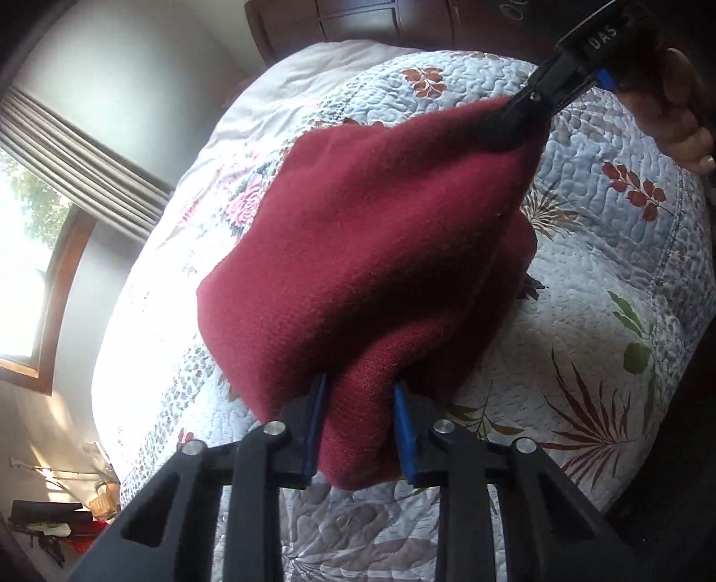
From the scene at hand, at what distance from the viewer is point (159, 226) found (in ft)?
2.72

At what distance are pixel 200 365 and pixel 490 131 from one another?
0.41 meters

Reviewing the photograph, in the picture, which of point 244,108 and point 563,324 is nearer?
point 563,324

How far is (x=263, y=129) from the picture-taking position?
681 millimetres

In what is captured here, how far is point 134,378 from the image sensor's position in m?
0.69

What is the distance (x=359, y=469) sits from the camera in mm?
107

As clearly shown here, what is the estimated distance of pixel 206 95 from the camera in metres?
1.14

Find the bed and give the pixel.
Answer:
[604,357]

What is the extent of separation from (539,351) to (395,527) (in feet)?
0.51

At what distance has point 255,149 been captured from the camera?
2.221 ft

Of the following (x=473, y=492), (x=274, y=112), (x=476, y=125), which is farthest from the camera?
(x=274, y=112)

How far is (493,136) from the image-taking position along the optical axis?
3.88 inches

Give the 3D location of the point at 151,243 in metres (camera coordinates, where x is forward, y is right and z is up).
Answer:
(0.815, -0.785, 0.230)

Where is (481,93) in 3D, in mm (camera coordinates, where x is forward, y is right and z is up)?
(262, 167, 284)

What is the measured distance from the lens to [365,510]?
150 mm

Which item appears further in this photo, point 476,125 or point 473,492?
point 476,125

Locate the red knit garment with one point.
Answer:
[381, 250]

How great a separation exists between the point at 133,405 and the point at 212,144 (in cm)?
98.2

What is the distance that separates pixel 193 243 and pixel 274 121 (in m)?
0.44
